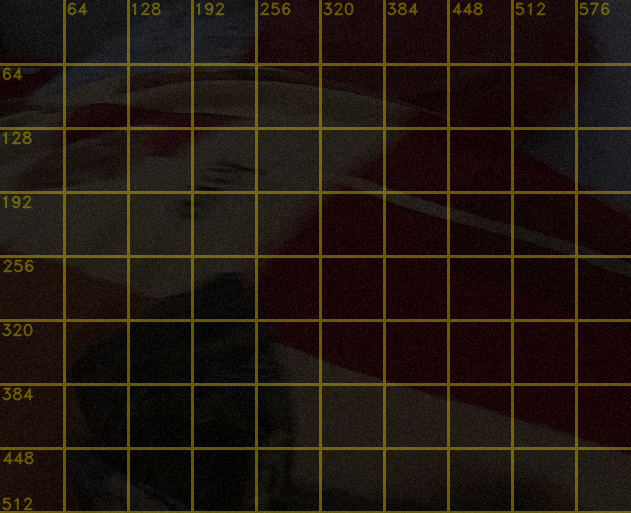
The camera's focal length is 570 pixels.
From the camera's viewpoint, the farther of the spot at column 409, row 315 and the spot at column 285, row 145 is the spot at column 285, row 145.
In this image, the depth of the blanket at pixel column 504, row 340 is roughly 9.9 in.
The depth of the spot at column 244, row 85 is 17.1 in.
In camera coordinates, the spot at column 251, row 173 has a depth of 13.5 in.
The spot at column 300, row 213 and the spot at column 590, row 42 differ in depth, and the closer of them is the spot at column 300, row 213.
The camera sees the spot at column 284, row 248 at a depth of 11.9 in.
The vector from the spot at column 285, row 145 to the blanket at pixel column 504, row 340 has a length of 7.7 in.
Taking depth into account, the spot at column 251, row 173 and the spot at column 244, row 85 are 4.9 in apart.
